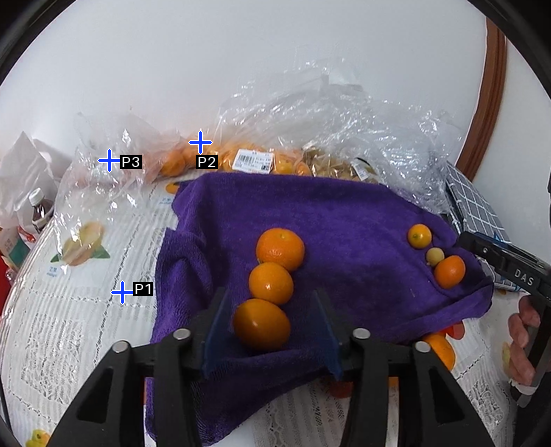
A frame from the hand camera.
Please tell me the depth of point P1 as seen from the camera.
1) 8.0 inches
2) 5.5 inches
2)

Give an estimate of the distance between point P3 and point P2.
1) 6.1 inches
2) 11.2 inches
1)

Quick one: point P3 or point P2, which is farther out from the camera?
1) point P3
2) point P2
2)

